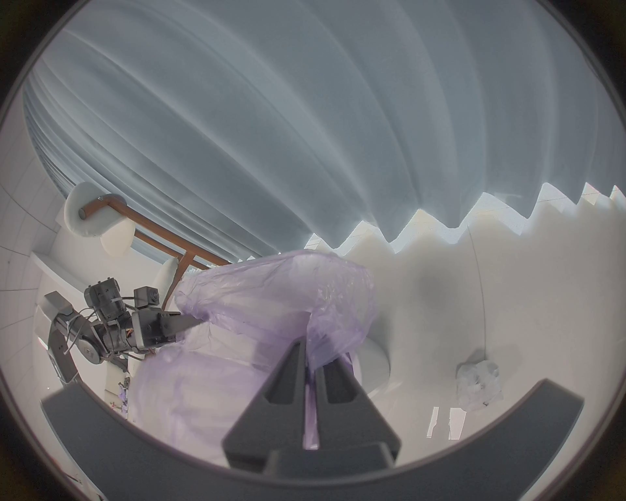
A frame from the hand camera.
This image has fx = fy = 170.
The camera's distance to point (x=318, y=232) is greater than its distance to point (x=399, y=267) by 107 millimetres.
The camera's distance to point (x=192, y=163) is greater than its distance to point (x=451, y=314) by 82 millimetres.
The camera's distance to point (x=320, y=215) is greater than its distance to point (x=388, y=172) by 175 millimetres.
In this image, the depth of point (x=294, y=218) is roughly 612 millimetres.
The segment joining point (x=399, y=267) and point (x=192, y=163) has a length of 637 millimetres.
